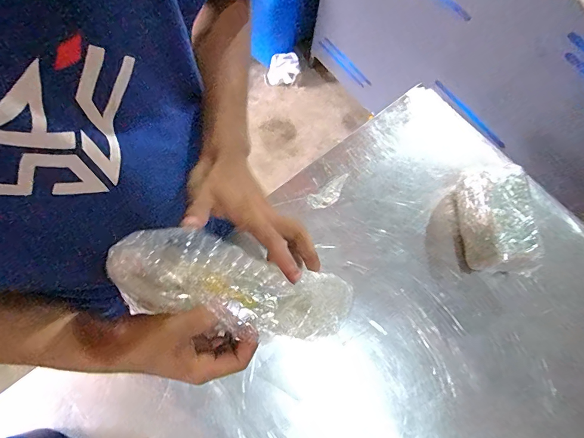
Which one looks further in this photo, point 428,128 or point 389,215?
point 428,128

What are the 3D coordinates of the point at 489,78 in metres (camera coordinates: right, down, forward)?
(0.541, -0.390, 1.040)

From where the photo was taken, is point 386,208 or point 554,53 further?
point 554,53

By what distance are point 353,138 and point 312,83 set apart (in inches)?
41.05

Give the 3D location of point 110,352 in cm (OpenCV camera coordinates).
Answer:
(-16.9, 12.4, 31.4)

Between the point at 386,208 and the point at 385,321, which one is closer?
the point at 385,321

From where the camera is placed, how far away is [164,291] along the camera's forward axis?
0.307m

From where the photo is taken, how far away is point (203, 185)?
34.2cm

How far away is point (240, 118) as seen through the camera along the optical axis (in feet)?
1.316

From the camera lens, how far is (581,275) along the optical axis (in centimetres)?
65.2

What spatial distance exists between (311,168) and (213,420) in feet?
1.485

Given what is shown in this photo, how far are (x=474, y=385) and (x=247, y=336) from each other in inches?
16.61

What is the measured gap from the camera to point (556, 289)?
0.649m

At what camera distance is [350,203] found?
654mm

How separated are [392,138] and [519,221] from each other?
262mm

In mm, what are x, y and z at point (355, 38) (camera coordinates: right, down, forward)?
(237, -687, 1378)

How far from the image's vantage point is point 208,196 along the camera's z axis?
338 mm

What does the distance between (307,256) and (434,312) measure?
0.334 metres

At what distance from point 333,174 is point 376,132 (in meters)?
0.133

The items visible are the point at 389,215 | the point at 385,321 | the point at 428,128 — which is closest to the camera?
the point at 385,321

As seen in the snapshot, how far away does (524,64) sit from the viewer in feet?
3.071

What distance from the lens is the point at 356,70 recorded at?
1460 mm

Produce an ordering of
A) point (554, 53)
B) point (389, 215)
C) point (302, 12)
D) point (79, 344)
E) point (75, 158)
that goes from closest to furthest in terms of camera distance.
point (75, 158)
point (79, 344)
point (389, 215)
point (554, 53)
point (302, 12)
